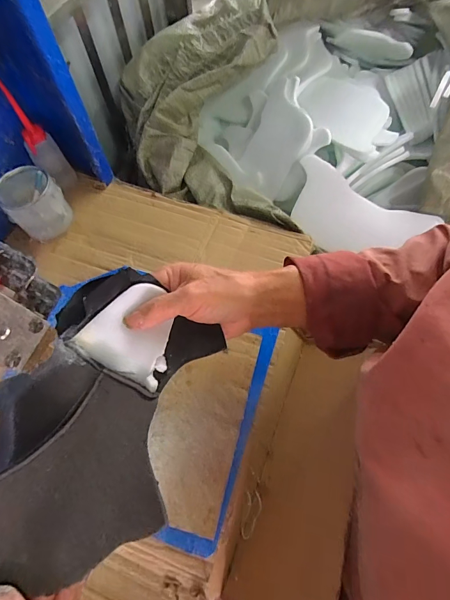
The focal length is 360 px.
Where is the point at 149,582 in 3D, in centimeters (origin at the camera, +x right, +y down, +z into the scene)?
(-8.0, 29.8, 39.8)

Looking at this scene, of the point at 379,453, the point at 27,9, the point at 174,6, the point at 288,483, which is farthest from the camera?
the point at 174,6

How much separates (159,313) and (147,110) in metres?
0.53

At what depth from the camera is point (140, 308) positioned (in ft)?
1.05

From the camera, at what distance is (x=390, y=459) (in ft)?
0.75

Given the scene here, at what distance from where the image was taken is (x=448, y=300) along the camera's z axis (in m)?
0.24

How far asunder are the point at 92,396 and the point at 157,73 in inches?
26.56

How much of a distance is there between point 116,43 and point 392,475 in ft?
2.91

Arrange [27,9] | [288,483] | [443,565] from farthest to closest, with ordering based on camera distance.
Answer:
[288,483]
[27,9]
[443,565]

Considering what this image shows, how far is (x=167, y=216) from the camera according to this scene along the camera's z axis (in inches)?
23.42

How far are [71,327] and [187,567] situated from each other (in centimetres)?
29.5

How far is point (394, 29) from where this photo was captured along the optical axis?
0.71m

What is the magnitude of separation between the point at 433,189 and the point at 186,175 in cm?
41.2

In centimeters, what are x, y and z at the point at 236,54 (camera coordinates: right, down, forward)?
(2.0, -43.5, 61.7)

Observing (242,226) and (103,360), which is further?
(242,226)

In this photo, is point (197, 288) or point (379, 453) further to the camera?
point (197, 288)

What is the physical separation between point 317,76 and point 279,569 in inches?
31.02

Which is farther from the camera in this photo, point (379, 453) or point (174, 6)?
point (174, 6)

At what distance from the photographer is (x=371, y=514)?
240mm

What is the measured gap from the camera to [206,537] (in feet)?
1.32

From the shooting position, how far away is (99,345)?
1.012 ft

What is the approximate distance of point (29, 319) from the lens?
0.713 feet

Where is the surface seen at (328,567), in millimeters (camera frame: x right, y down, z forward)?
(122, 312, 441)
